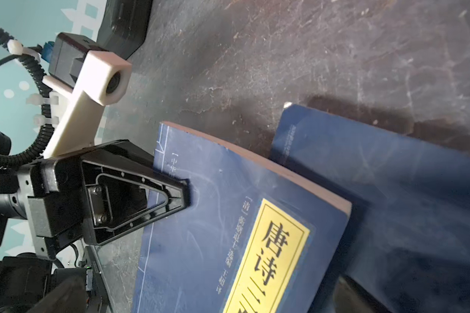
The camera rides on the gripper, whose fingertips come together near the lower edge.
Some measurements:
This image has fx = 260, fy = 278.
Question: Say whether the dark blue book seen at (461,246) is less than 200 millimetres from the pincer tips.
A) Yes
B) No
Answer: A) Yes

